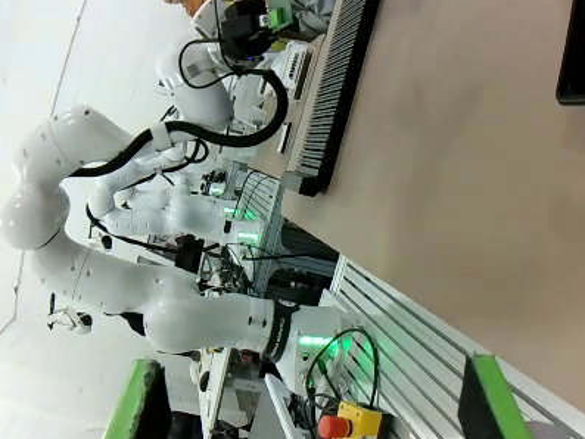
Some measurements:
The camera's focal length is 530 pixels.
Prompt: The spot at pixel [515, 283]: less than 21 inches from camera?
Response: Yes

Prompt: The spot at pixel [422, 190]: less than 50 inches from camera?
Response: Yes

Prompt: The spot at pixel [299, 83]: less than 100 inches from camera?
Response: Yes

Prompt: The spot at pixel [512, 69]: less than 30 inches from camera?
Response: Yes

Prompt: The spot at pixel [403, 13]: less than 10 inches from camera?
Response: No

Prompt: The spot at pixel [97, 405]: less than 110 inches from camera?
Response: No

